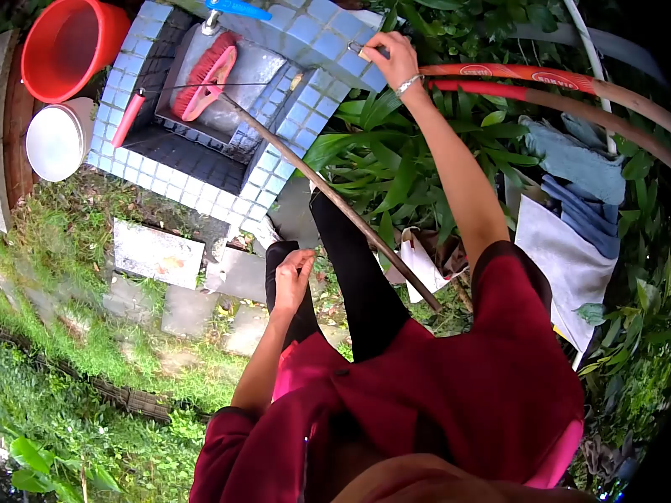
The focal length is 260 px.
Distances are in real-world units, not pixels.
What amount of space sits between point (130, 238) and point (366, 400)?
1275 mm

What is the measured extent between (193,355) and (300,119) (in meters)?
1.879

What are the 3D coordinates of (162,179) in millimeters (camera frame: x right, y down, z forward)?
(-470, -201, 572)

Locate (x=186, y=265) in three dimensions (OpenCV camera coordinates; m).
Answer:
(-0.738, 0.069, 1.123)

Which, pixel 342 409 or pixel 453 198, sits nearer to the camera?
pixel 342 409

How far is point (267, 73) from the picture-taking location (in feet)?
2.138

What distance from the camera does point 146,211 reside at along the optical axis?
936 millimetres

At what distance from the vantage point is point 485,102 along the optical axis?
440mm

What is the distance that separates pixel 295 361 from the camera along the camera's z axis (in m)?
0.502

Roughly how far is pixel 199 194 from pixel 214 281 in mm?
721

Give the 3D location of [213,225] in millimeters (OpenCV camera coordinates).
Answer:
(-537, -114, 1039)

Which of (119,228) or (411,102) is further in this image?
(119,228)

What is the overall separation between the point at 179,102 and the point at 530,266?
950mm

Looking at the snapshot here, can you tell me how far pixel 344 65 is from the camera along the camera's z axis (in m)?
0.348

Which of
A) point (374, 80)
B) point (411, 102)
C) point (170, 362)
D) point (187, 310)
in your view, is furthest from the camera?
point (170, 362)

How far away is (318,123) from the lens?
577 millimetres

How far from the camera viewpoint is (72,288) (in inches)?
37.93

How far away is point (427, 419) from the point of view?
0.163 m

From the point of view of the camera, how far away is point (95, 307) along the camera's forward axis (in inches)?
43.43

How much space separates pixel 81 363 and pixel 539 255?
323.5cm

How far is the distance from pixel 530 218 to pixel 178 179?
0.880 m

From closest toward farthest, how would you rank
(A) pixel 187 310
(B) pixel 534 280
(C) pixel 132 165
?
(B) pixel 534 280 < (C) pixel 132 165 < (A) pixel 187 310

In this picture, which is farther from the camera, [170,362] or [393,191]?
[170,362]
